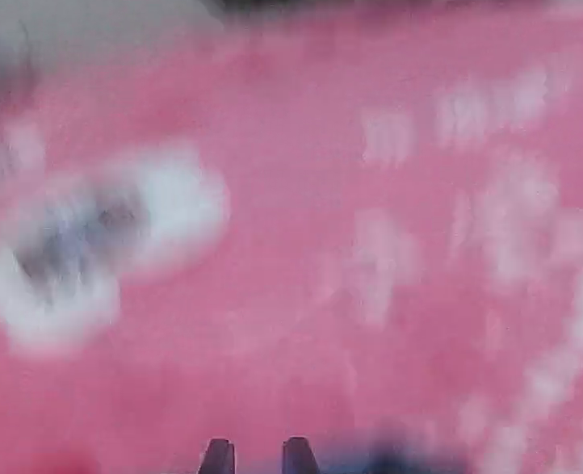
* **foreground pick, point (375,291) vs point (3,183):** point (375,291)
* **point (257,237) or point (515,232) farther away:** point (257,237)
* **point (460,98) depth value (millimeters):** 425
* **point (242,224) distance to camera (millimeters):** 377
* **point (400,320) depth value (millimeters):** 258
